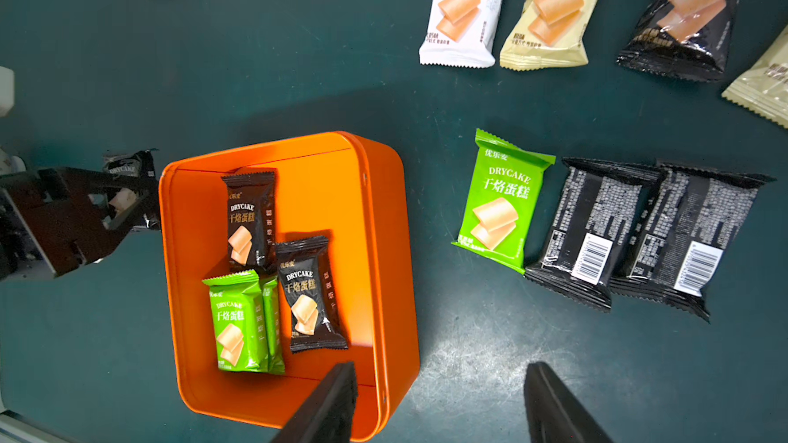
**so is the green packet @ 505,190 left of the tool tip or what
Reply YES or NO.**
NO

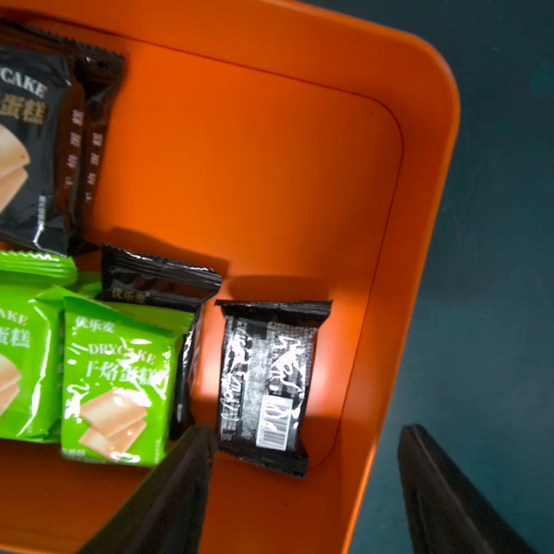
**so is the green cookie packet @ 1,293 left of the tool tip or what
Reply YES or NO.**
YES

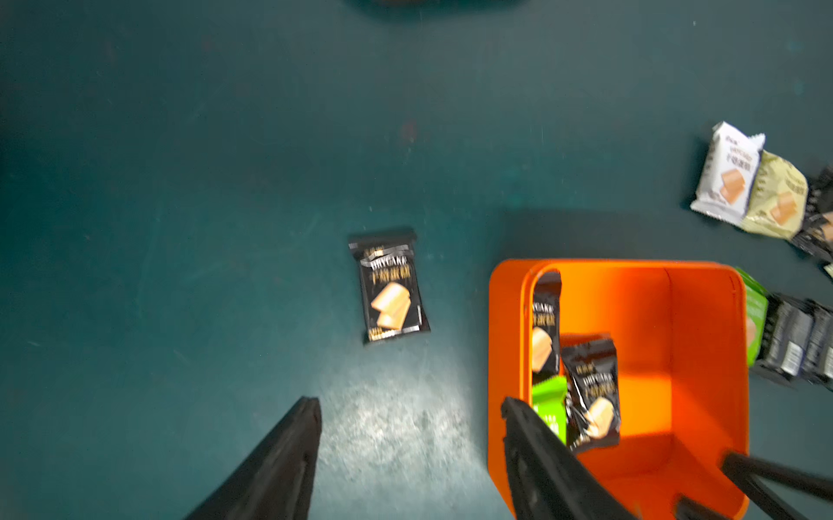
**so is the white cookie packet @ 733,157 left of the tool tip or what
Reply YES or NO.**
NO

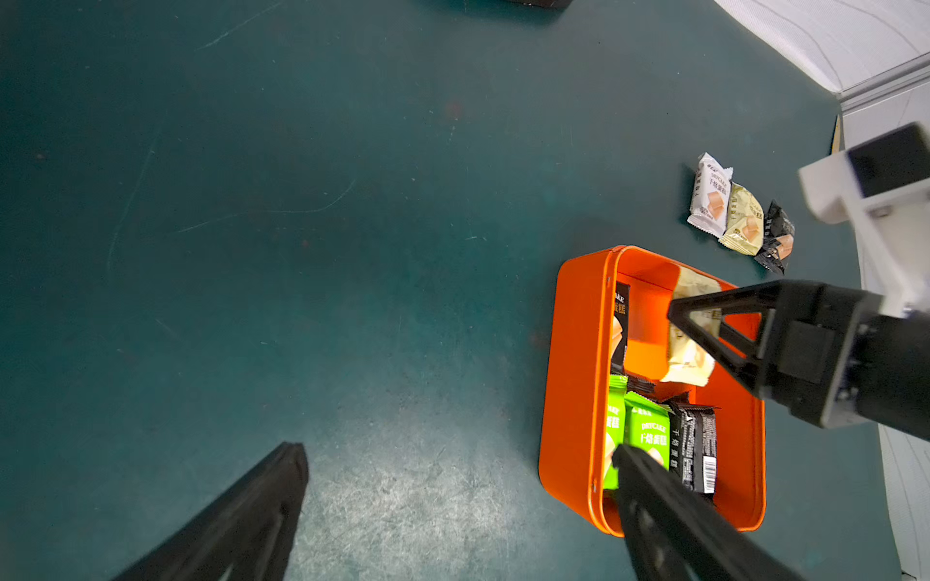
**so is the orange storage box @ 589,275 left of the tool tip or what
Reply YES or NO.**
NO

